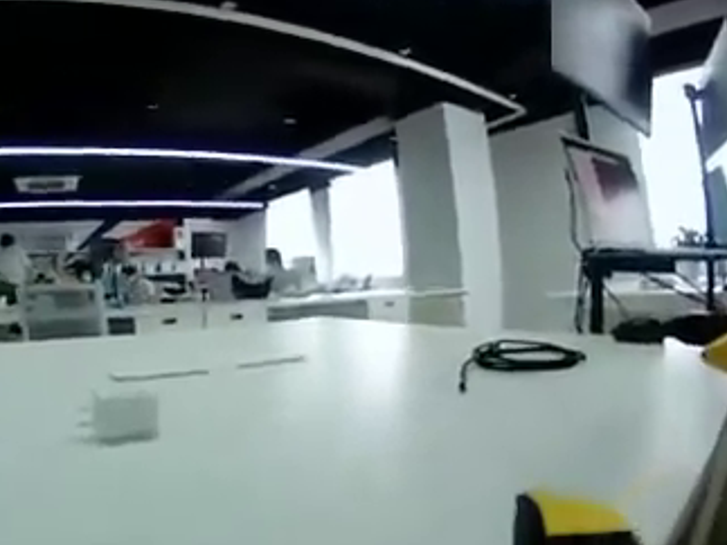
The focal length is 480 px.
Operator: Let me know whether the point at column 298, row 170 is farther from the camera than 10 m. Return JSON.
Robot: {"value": false}
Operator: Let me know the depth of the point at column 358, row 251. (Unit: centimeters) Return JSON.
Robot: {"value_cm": 602.4}
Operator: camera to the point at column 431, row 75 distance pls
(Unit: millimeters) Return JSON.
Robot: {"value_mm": 4171}
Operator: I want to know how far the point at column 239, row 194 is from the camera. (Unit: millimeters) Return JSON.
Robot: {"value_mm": 5821}
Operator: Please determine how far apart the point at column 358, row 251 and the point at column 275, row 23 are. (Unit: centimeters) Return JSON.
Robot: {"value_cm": 339.9}
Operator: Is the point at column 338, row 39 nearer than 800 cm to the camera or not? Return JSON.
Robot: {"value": true}
